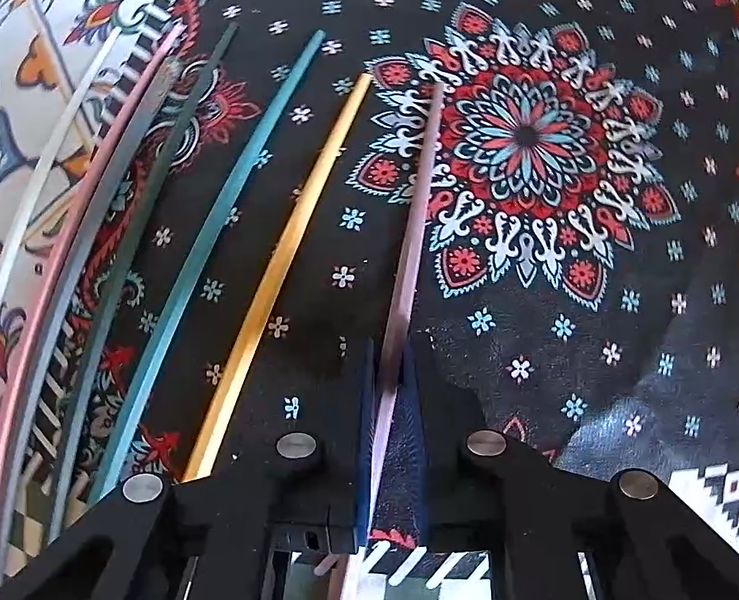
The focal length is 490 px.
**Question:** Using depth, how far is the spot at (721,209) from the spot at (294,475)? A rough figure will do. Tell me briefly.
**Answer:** The spot at (721,209) and the spot at (294,475) are 6 in apart.

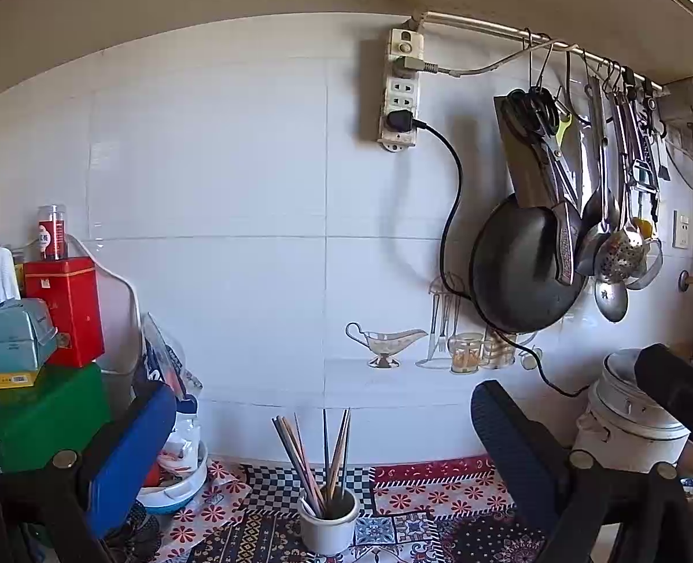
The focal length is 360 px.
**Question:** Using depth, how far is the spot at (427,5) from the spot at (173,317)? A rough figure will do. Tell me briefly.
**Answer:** The spot at (427,5) and the spot at (173,317) are 27 in apart.

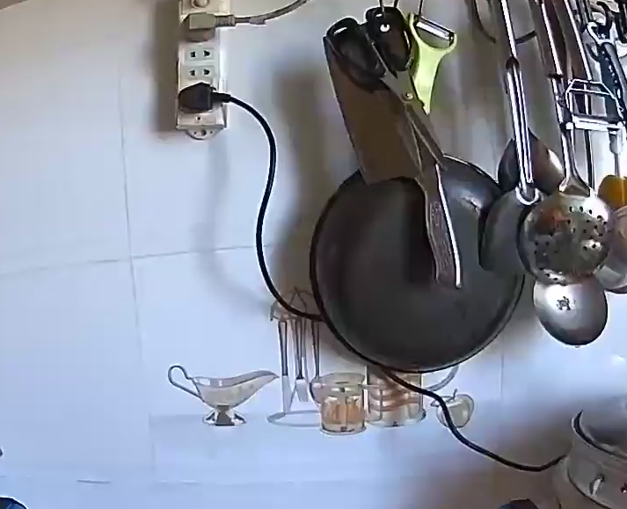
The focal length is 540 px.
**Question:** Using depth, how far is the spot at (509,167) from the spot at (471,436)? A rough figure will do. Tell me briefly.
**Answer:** The spot at (509,167) and the spot at (471,436) are 13 in apart.

